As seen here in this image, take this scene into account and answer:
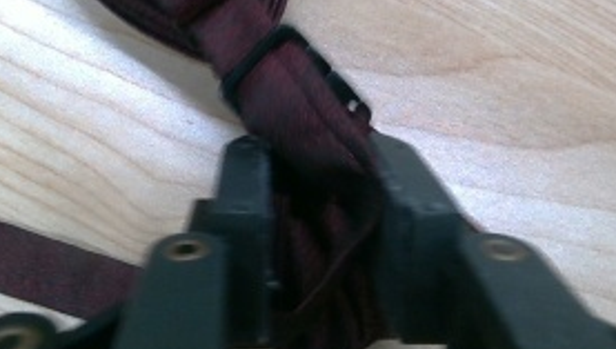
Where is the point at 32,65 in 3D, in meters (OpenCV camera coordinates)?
(-0.069, -0.027, 0.115)

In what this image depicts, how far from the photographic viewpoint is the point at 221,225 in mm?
71

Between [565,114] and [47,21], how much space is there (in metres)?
0.132

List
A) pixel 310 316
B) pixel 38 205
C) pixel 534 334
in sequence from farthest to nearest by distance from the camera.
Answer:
pixel 38 205 > pixel 310 316 > pixel 534 334

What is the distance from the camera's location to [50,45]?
11.6cm

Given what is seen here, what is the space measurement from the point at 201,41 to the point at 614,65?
0.343ft

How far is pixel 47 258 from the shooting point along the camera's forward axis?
0.295 feet

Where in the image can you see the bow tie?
[252, 18]

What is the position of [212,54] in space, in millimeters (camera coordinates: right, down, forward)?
(-19, -24, 94)

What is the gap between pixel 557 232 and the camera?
119mm

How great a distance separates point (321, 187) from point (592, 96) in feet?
0.259

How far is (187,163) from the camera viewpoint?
0.375 ft

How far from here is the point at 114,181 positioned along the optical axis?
0.112 meters

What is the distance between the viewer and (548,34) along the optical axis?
127mm

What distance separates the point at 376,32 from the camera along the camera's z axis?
12.3 cm

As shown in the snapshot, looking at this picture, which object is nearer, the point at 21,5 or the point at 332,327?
the point at 332,327

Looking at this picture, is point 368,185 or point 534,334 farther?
point 368,185

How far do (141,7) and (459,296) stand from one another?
0.085m
